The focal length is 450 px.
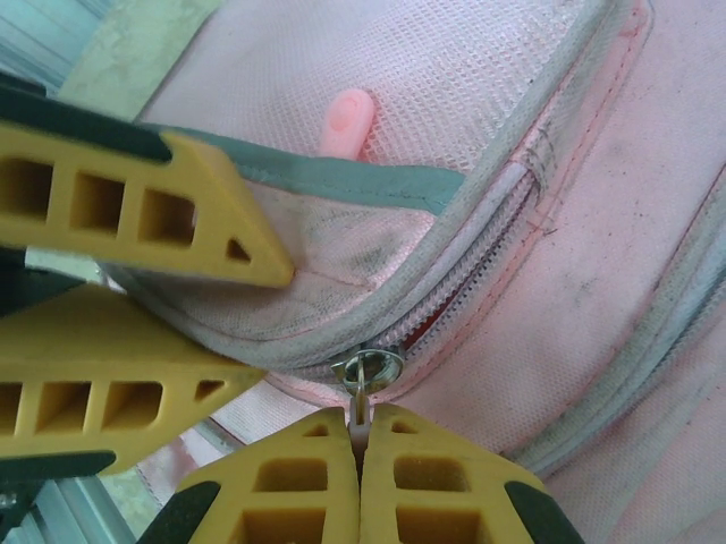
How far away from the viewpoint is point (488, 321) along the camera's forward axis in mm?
96

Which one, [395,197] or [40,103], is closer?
[40,103]

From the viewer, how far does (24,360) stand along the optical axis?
82 mm

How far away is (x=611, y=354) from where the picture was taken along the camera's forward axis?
0.089m

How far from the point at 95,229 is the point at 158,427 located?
4.3 cm

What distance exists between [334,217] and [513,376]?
0.052m

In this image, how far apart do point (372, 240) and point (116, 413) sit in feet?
0.209

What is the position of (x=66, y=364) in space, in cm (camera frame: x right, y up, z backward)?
(-5.6, -1.8, -8.4)

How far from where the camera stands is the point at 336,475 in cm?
6.6

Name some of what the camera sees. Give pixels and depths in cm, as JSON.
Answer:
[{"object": "metal zip slider", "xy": [369, 365], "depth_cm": 8.3}]

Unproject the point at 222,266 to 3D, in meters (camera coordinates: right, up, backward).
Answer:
(-0.028, 0.000, -0.090)

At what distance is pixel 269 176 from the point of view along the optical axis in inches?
4.50

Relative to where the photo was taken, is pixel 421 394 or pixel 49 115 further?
pixel 421 394

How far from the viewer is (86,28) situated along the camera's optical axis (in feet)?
1.847

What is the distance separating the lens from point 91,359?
0.286 feet

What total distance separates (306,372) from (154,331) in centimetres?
4.1

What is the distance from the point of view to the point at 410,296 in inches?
3.08

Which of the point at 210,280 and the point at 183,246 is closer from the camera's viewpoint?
the point at 183,246
